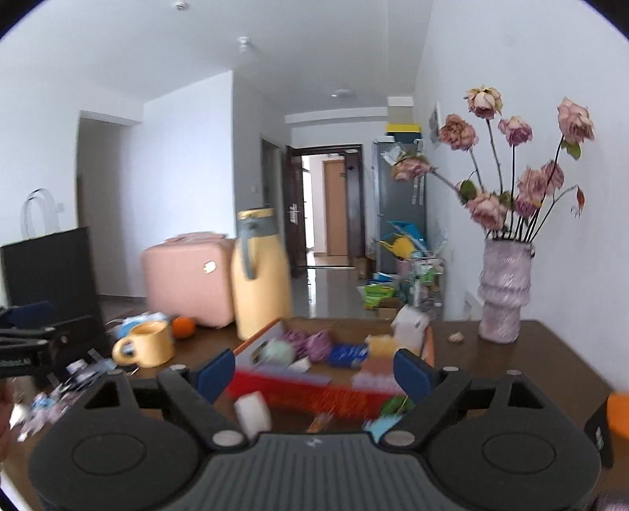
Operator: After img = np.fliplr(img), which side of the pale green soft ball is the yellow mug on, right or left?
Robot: Right
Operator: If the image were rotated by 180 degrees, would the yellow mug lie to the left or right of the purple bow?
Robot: Right
